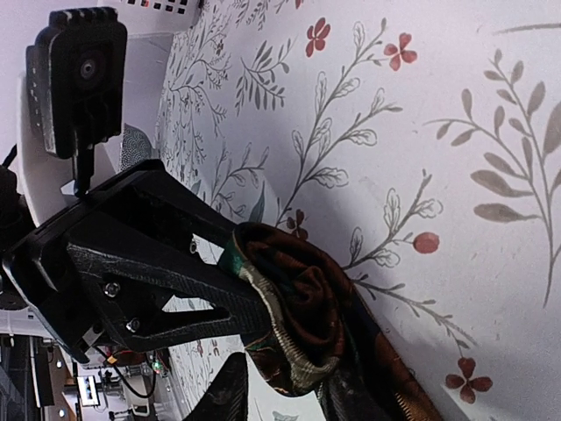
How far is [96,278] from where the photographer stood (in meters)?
0.09

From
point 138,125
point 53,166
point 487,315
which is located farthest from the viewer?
point 138,125

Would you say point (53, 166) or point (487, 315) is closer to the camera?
point (487, 315)

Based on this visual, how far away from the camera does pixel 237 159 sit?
170 millimetres

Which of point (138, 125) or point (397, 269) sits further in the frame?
point (138, 125)

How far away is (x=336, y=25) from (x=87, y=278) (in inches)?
5.29

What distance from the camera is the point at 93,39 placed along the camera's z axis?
0.08 metres

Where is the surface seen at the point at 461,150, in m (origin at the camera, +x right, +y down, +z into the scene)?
(0.044, -0.014, 0.063)

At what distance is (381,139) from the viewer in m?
0.08

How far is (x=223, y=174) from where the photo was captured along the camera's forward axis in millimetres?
187

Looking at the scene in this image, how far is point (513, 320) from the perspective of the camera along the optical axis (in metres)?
0.05

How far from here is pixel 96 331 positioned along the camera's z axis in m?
0.11

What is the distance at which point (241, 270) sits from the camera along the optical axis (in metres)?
0.09

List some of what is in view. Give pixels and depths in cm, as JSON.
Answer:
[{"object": "small coil", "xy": [342, 298], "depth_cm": 9.3}]

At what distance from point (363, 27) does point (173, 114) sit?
293mm

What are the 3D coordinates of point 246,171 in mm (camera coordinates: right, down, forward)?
(-19, -20, 159)

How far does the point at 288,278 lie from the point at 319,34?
0.10 metres

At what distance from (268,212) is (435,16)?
0.11 metres
